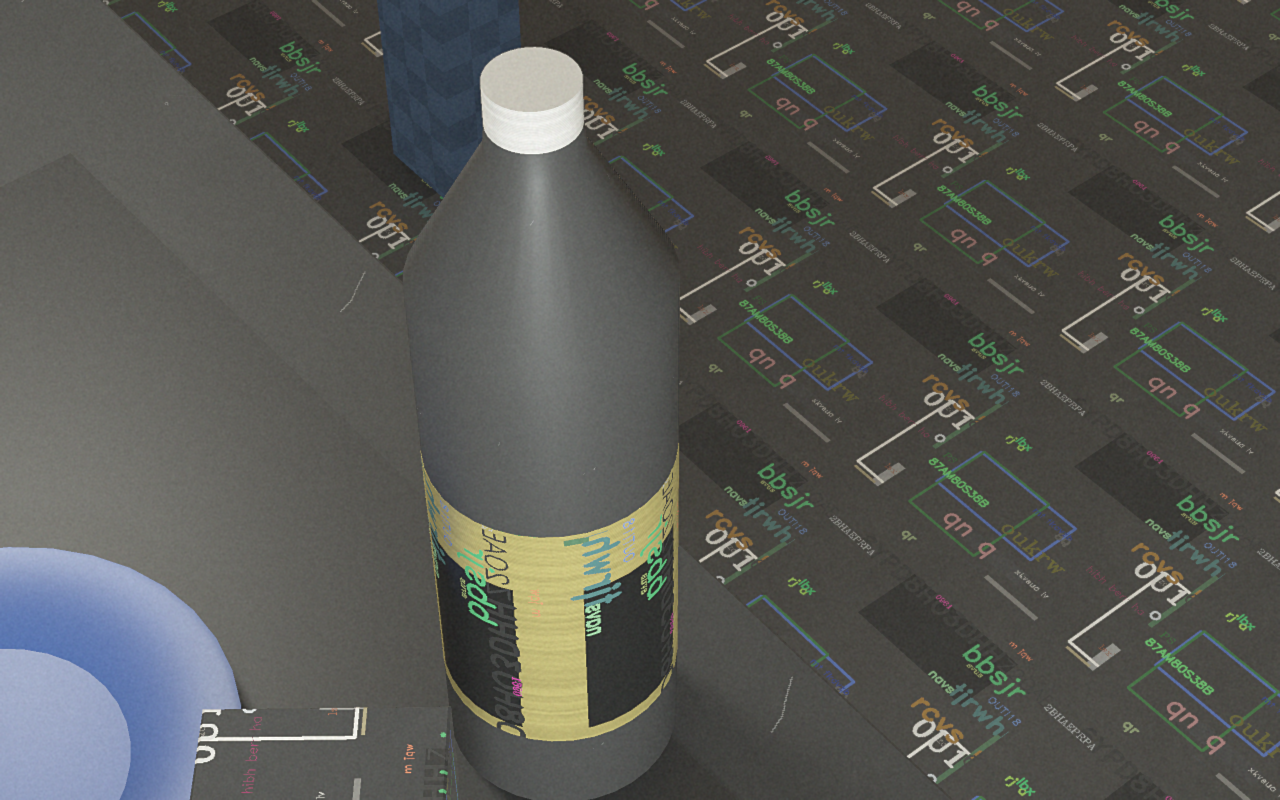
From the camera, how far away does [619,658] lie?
0.83 metres

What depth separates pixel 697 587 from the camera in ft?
3.13

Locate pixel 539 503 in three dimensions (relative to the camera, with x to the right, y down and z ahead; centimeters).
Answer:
(-3.2, 3.3, 75.6)

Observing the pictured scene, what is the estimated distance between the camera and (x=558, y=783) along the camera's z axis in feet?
2.86

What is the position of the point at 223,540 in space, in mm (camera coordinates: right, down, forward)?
(-173, 58, 970)

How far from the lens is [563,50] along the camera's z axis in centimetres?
257.1

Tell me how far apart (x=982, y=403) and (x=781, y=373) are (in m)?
0.19

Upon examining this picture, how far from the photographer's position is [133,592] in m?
0.94

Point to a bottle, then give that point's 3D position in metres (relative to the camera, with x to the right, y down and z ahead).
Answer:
(549, 445), at (-0.028, 0.014, 0.736)

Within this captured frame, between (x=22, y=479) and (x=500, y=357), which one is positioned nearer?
(x=500, y=357)

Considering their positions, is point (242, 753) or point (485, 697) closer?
point (242, 753)

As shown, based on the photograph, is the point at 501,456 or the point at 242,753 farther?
the point at 501,456

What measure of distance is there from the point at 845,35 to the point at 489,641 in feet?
6.08

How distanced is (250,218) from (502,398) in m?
0.42

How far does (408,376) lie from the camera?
1.04m

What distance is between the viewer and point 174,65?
2557mm

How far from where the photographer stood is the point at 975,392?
2.21 metres

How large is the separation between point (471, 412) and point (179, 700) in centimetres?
23.7
